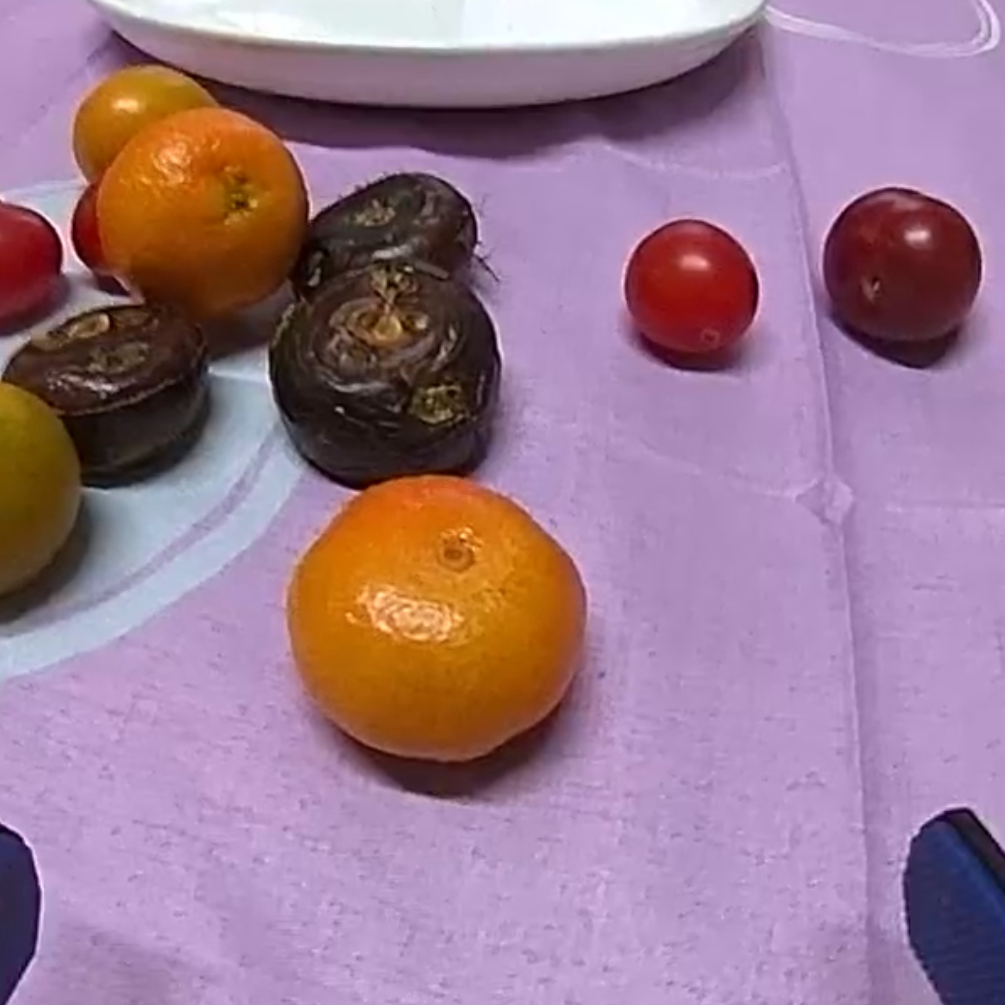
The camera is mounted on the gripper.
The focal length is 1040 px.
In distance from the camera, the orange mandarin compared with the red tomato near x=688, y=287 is closer.
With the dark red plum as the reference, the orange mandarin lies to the left in the picture.
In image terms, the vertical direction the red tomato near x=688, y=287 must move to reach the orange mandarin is down.
